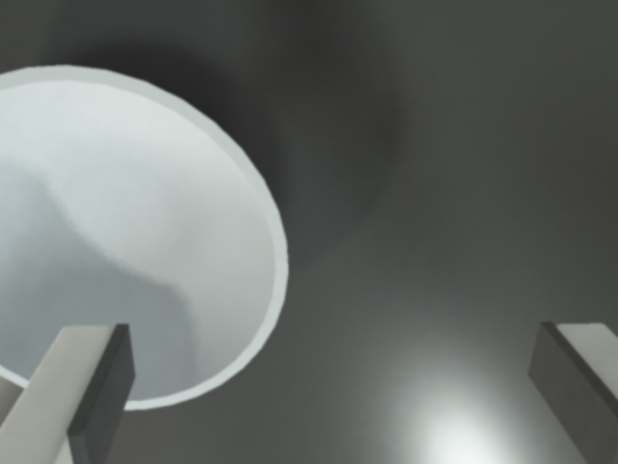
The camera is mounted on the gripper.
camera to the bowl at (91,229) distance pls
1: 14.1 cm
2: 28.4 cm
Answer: 1
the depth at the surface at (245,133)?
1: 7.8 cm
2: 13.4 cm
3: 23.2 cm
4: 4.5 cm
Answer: 2
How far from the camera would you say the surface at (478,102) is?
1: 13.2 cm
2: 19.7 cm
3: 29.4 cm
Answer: 1
